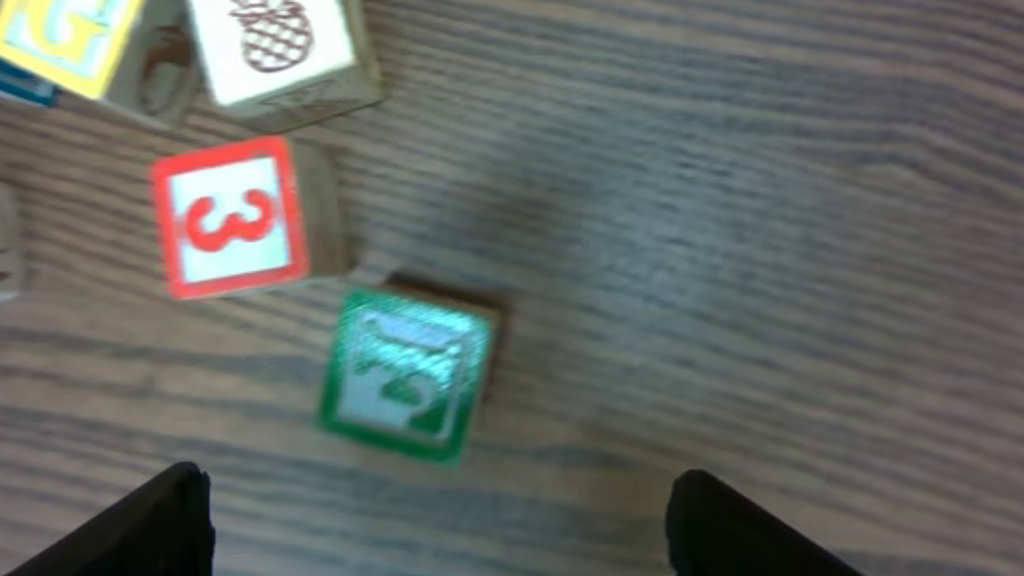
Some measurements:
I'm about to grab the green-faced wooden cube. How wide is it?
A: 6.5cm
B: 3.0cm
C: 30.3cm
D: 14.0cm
B
